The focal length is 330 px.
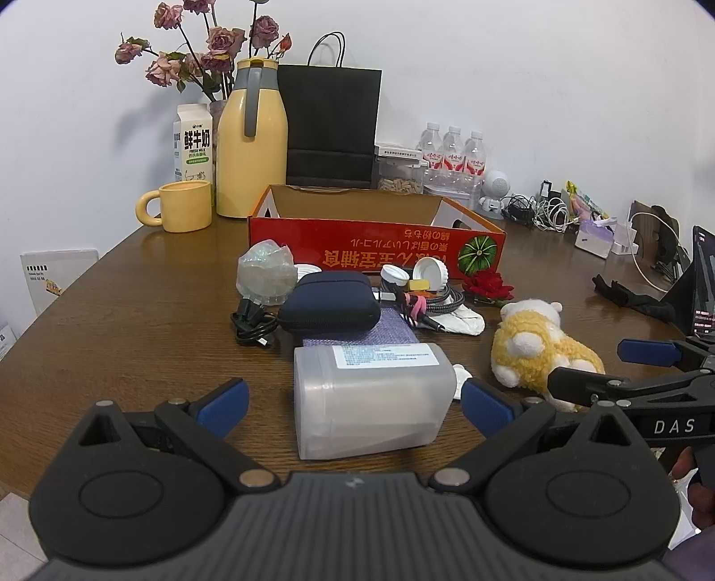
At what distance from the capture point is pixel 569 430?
0.08 meters

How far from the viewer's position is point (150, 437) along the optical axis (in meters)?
0.08

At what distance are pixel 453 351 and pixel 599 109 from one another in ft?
3.65

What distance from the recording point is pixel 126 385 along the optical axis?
206 mm

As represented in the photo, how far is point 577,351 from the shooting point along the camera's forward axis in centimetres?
21.2

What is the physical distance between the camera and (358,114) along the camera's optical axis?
2.132 ft

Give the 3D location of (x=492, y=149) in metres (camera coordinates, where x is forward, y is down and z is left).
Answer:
(0.825, -0.423, -0.390)

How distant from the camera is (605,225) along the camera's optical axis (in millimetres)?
660

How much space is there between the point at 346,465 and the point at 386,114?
81.5 centimetres

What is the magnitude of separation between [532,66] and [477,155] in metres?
0.36

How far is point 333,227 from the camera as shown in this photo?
0.37 metres

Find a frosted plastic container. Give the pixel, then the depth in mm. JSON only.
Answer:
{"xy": [372, 400], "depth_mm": 159}

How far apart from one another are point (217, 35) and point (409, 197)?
49.6 cm

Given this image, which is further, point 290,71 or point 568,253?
point 568,253

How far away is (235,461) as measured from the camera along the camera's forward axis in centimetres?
6.5

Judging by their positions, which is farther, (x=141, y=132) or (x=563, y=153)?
(x=563, y=153)

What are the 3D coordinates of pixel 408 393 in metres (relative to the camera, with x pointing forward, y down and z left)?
(0.163, 0.048, -0.027)

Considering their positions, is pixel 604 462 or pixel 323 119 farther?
pixel 323 119
